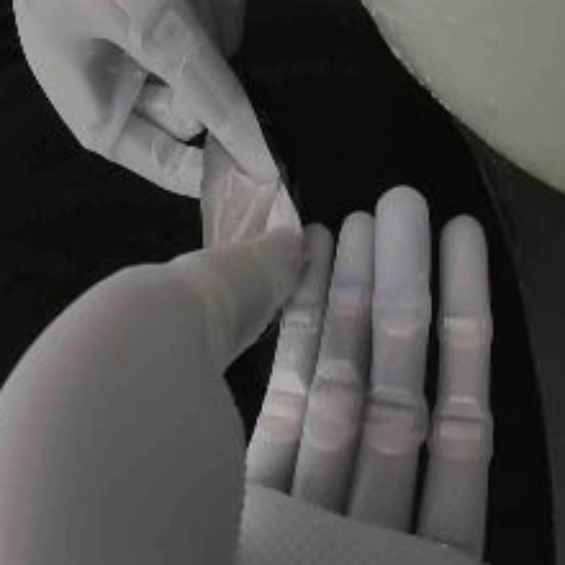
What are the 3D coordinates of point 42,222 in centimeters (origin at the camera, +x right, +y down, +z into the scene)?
(-53.4, -12.2, 66.5)

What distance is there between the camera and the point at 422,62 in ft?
0.230

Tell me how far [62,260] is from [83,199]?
118 millimetres

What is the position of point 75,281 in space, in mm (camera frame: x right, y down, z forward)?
(-406, -8, 614)

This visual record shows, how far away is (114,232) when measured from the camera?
63.5 cm

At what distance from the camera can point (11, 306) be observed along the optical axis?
2.016 feet

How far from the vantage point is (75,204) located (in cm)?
66.6

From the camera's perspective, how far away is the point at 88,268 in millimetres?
619

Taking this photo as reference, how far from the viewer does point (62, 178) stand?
0.691 metres

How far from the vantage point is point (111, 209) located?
0.651 meters

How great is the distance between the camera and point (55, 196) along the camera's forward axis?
0.680 metres

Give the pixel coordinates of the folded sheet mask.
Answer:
[258,204]
